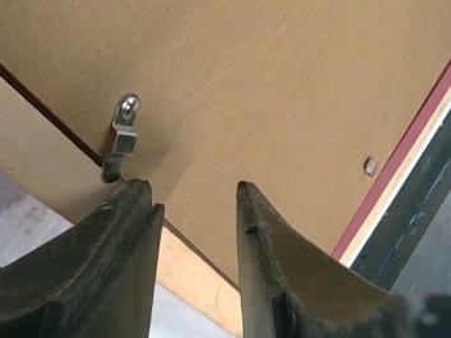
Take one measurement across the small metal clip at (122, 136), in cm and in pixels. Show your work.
Actual size: about 2.5 cm
Endpoints: (113, 182), (131, 93)
Size in pixels = sqrt((131 - 113)^2 + (182 - 93)^2) = 91 px
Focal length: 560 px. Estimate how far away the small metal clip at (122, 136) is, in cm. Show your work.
Distance = focal length * actual size / size in pixels = 560 * 2.5 / 91 = 15.4 cm
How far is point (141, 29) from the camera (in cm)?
14.8
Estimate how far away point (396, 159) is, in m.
0.34
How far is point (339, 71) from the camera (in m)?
0.24
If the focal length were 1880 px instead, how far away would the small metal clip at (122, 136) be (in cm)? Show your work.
Distance = focal length * actual size / size in pixels = 1880 * 2.5 / 91 = 51.6 cm
